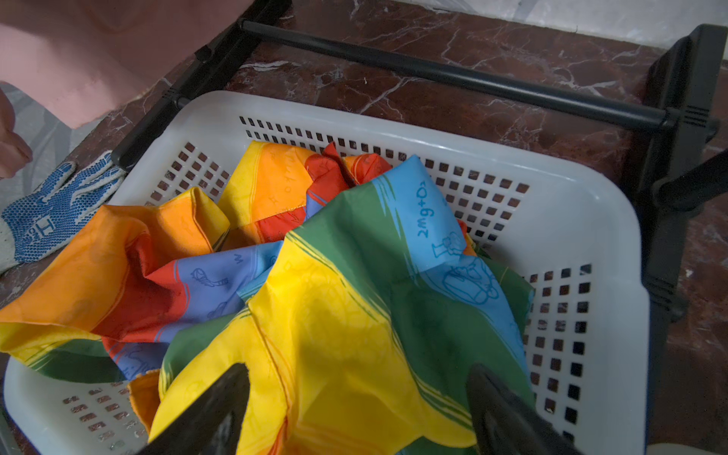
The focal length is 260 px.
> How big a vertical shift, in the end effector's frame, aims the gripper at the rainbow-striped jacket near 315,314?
4 millimeters up.
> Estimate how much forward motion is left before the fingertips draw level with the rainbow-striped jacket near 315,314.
Approx. 24 millimeters.
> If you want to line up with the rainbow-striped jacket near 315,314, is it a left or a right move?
Left.
